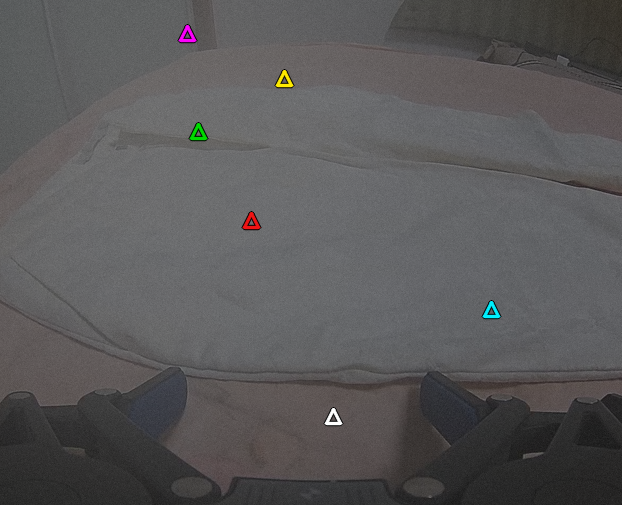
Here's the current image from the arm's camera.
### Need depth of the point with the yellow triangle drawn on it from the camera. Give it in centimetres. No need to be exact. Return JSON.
{"value_cm": 50}

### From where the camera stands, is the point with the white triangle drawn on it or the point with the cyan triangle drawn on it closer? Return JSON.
{"value": "point with the white triangle drawn on it"}

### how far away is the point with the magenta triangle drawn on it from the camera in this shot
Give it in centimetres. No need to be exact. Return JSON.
{"value_cm": 125}

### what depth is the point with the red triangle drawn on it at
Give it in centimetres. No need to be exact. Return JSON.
{"value_cm": 27}

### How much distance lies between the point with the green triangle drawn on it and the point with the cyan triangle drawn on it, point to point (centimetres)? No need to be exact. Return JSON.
{"value_cm": 29}

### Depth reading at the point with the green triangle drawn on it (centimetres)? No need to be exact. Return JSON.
{"value_cm": 35}

